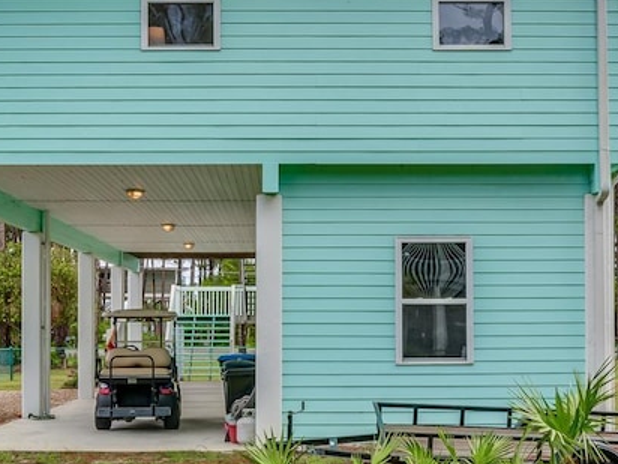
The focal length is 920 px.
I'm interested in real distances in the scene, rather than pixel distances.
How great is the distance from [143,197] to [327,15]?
3703 mm

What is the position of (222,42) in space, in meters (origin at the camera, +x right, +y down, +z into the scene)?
(-0.89, -1.95, 9.38)

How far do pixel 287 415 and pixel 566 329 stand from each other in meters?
3.02

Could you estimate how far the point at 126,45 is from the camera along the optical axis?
932 cm

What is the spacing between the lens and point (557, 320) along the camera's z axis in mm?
9642

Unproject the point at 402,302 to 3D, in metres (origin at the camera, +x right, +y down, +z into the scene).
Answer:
(0.97, 0.73, 9.60)

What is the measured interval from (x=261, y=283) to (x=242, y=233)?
24.7 ft

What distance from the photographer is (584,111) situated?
953 centimetres

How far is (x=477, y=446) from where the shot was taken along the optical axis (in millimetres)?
6006

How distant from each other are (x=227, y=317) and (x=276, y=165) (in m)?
15.9

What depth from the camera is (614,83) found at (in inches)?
377

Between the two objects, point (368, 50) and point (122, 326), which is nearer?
point (368, 50)

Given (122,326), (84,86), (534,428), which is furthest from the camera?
(122,326)

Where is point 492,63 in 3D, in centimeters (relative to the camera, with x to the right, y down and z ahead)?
(190, -174, 954)

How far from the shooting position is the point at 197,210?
13.3m

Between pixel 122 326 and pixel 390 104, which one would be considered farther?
pixel 122 326

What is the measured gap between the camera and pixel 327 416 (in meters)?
9.48

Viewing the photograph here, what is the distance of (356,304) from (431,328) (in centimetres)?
82

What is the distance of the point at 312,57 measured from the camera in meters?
9.44

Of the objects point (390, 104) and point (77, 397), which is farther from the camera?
point (77, 397)

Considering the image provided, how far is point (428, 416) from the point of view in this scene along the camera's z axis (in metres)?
9.52

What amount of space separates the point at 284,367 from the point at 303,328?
0.45 meters

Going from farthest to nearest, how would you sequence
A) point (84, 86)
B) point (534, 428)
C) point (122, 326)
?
point (122, 326) > point (84, 86) > point (534, 428)
